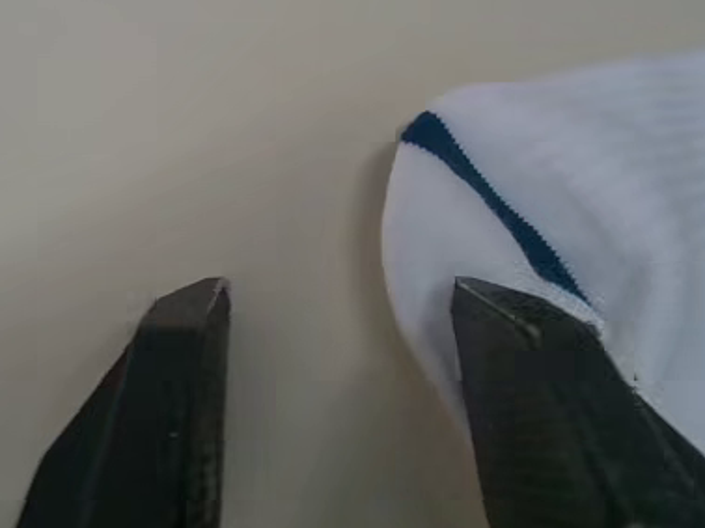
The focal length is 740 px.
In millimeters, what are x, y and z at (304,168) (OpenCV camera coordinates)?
(-8, -15, 116)

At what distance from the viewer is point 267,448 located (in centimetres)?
9.8

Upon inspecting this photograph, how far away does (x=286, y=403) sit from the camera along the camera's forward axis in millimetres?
101

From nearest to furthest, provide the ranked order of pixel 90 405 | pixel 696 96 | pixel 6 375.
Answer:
pixel 90 405, pixel 6 375, pixel 696 96

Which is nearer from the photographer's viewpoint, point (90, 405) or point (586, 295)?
point (90, 405)

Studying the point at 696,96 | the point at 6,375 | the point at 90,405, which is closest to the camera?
the point at 90,405

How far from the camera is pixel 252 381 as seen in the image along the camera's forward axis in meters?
0.101

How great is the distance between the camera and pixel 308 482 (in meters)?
0.098

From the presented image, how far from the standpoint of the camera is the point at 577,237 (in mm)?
113

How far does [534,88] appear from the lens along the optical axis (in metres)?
0.124

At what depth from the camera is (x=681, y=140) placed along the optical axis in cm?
13.3

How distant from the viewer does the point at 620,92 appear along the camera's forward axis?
0.137 m

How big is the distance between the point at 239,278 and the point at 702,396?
70 millimetres

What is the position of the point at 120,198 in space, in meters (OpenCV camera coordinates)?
(-0.034, -0.010, 0.106)

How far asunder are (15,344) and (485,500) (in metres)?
0.063

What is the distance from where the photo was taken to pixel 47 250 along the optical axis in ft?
0.329

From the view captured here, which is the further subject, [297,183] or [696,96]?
[696,96]

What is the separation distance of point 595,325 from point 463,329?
0.027 metres

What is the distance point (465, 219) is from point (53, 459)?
0.221 ft

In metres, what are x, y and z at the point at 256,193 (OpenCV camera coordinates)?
(-0.015, -0.011, 0.112)

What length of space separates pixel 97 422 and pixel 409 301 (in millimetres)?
53

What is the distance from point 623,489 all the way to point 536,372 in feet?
0.046
